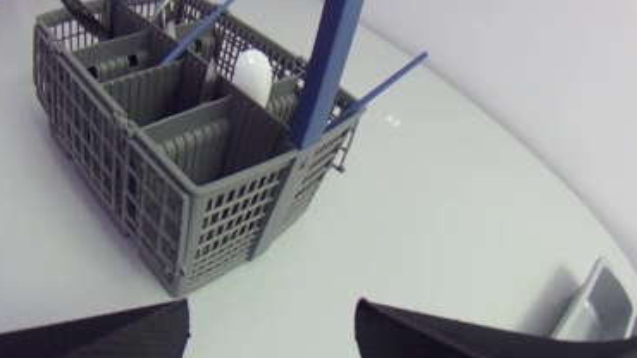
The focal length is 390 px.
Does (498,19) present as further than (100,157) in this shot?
Yes

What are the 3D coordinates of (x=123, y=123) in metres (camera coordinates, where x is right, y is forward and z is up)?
(-0.097, 0.178, 0.030)

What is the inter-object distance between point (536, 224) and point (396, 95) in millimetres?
279

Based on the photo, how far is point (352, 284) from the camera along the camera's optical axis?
30.8 cm

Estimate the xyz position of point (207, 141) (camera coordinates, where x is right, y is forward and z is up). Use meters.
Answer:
(-0.068, 0.233, 0.023)

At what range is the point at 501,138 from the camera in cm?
63.2

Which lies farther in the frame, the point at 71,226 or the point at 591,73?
the point at 591,73

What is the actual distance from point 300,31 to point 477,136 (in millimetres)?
338

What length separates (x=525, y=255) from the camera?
1.407 ft

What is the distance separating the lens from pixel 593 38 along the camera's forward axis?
0.521 meters

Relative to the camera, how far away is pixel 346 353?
0.861 ft

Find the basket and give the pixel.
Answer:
[231, 217]

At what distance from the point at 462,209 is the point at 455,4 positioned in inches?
16.89

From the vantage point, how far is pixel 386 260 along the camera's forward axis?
0.339 metres

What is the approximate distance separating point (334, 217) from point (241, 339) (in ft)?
0.483

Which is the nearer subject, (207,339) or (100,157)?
(100,157)

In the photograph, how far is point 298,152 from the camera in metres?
0.207

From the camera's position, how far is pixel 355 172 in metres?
0.411
